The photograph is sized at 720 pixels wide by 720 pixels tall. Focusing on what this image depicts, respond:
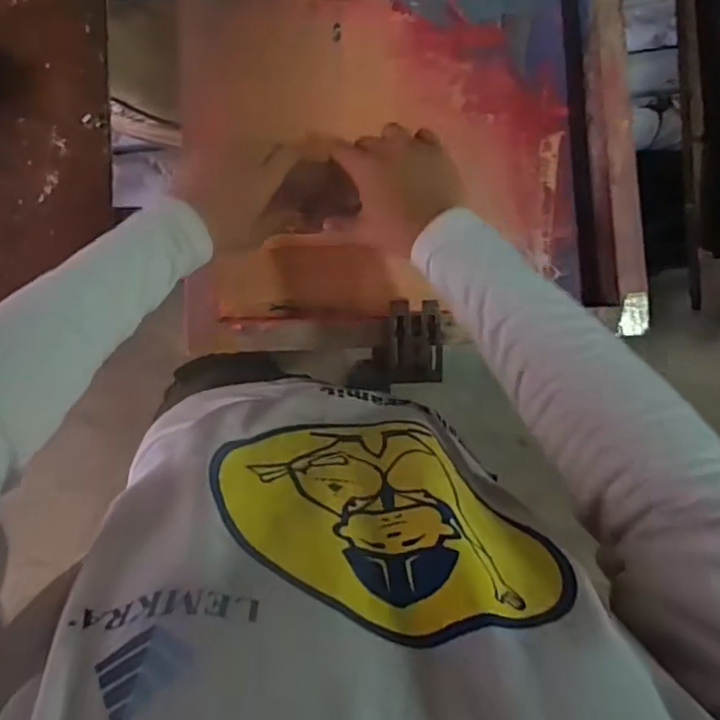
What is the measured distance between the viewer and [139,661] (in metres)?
0.217

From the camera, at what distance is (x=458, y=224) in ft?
1.480

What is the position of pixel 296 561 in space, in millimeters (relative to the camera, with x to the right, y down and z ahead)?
(-32, 90, 290)

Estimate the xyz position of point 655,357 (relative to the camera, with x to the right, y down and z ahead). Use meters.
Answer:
(0.842, -0.035, 1.828)

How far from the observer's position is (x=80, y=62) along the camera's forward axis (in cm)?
54.0

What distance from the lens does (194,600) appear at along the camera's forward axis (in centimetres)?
23.9

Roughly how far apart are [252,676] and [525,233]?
52.2cm

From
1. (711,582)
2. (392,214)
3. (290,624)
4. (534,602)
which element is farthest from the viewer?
(392,214)

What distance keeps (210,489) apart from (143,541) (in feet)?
0.137

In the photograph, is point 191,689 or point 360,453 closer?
point 191,689

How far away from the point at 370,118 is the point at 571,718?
0.537 m

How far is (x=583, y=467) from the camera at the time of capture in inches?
16.29

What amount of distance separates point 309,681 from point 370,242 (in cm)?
34.9

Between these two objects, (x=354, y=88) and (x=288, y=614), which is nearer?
(x=288, y=614)

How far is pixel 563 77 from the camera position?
1.997ft

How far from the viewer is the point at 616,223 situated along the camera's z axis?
1.996 ft

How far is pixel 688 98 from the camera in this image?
64.4cm

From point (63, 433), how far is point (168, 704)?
145.9 centimetres

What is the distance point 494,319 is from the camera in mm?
435

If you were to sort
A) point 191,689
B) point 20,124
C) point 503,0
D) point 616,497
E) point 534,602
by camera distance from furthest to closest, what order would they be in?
point 503,0 > point 20,124 > point 616,497 > point 534,602 > point 191,689

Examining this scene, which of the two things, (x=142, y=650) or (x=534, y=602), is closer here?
(x=142, y=650)

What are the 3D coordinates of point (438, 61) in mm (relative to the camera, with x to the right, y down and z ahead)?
(82, -323, 594)

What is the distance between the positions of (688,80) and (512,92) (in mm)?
197
